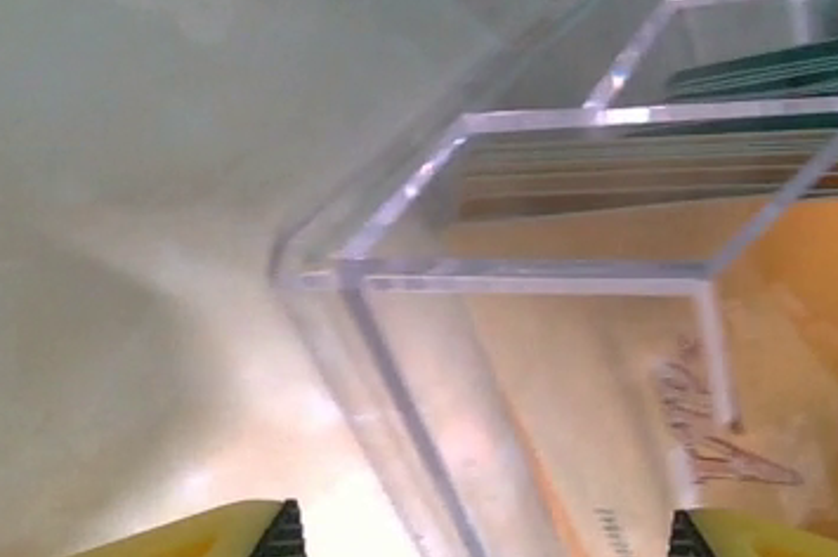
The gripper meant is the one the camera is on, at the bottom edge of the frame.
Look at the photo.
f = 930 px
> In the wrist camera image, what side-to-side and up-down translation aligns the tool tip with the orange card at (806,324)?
3.8 centimeters to the right, 1.0 centimeters up
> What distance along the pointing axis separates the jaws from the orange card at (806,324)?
2.6 centimeters
